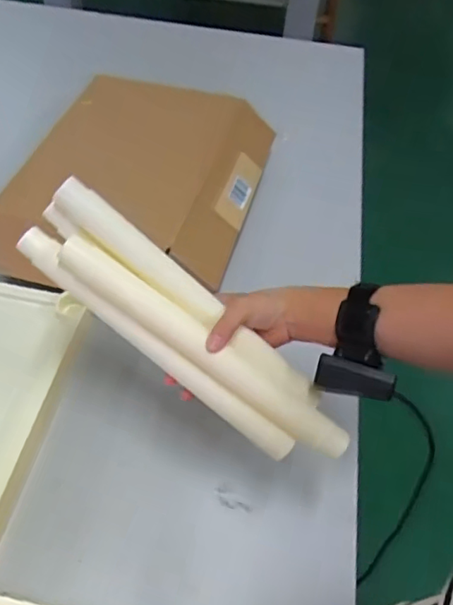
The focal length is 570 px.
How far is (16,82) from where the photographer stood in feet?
4.198

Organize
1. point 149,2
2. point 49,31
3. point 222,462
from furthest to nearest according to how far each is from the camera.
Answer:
point 149,2
point 49,31
point 222,462

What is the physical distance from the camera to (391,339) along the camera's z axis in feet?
1.614

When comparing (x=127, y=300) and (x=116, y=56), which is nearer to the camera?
(x=127, y=300)

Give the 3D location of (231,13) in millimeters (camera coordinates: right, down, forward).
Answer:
(21, -1158, 2233)

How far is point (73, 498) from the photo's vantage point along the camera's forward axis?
59.4 centimetres

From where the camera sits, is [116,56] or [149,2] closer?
[116,56]

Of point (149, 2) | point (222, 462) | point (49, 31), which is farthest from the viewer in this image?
point (149, 2)

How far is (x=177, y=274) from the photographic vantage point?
1.669ft

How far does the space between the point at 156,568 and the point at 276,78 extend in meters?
1.059

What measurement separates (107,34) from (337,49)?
511 millimetres

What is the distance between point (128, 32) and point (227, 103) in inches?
18.20

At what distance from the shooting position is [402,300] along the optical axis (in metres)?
0.484

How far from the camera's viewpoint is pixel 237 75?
4.277 feet

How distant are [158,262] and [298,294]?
5.45 inches

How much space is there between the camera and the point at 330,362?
523 mm

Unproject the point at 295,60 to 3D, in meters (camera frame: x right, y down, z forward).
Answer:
(0.149, -0.525, 1.216)

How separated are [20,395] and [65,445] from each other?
0.084 metres

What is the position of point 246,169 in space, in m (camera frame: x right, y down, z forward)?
(0.032, -0.210, 0.893)

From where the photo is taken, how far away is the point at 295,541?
596mm

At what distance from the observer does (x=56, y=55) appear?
128.8cm

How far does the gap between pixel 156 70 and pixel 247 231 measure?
0.476m

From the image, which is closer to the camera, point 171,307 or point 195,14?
point 171,307
